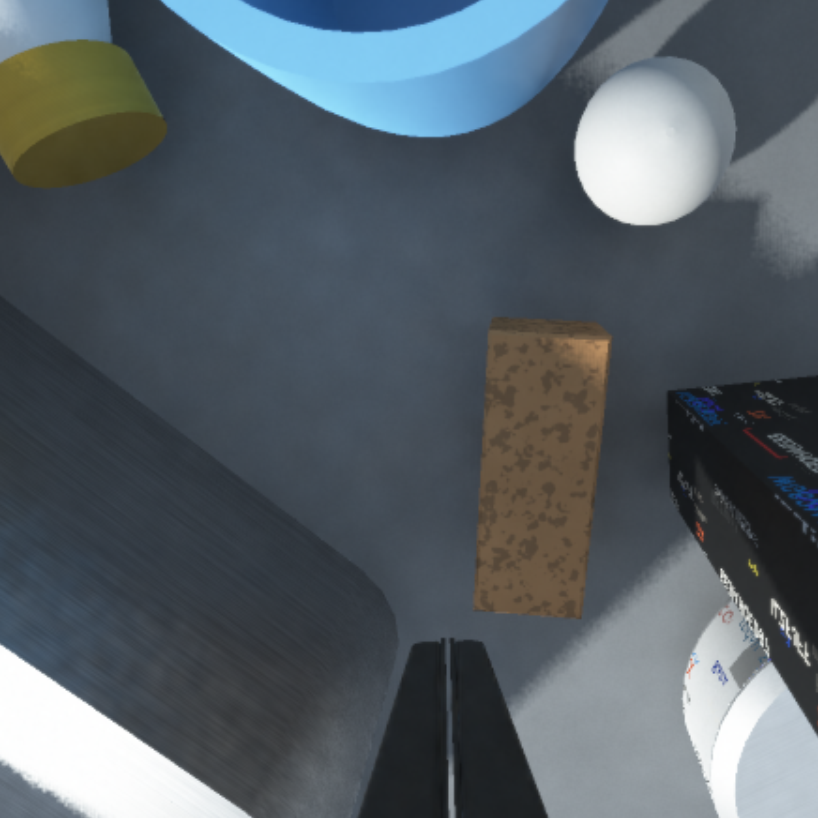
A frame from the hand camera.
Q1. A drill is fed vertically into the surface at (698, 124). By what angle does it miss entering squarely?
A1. 21 degrees.

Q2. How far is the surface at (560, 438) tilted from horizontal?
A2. 0 degrees.

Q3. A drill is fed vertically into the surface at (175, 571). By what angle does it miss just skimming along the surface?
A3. 0 degrees.

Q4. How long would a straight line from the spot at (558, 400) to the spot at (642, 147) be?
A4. 49 mm.

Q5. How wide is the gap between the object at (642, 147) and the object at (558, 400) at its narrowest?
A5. 22 mm.

